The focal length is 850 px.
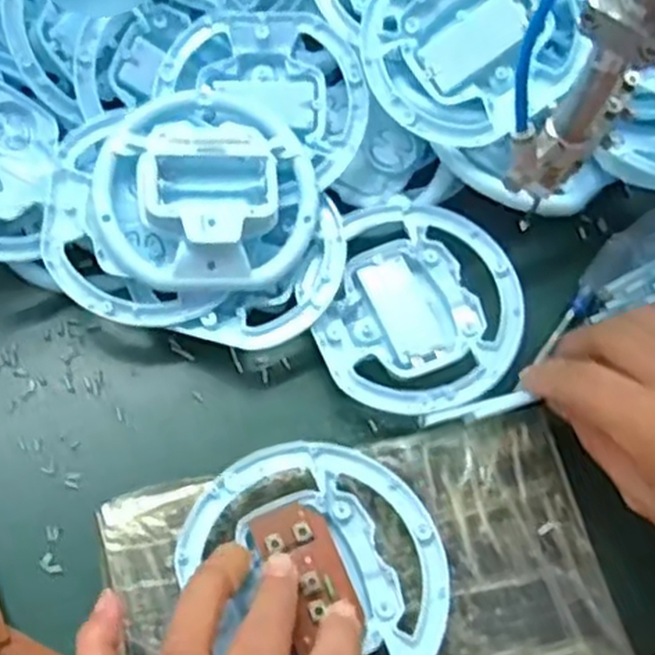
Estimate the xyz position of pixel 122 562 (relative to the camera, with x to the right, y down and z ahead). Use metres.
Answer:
(-0.085, 0.097, 0.351)

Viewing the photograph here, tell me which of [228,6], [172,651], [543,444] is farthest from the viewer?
[228,6]

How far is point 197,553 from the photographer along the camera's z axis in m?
0.34

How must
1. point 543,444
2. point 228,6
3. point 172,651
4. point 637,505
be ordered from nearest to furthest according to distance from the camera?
point 172,651, point 637,505, point 543,444, point 228,6

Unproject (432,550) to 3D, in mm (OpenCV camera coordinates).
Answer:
(41, 88, 344)

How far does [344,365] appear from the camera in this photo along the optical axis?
39.9cm

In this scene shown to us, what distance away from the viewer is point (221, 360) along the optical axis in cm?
41.0

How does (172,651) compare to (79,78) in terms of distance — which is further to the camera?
(79,78)

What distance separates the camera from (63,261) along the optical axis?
1.267 ft

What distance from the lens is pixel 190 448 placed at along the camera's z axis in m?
0.39

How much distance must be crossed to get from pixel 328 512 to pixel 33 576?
131 mm

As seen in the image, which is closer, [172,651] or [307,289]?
[172,651]

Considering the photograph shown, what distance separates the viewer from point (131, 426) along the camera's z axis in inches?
15.47

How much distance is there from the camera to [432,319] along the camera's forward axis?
0.41m

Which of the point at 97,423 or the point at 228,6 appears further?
the point at 228,6

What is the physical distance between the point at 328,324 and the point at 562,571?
147 mm

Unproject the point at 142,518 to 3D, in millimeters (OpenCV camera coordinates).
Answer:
(-78, 81, 357)

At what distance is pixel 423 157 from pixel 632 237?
11.3 cm

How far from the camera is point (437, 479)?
1.233 ft

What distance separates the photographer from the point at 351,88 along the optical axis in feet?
1.38

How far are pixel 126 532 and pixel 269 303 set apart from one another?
0.405ft

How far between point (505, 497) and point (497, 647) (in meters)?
0.06

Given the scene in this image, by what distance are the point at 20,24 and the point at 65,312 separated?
13.9 cm
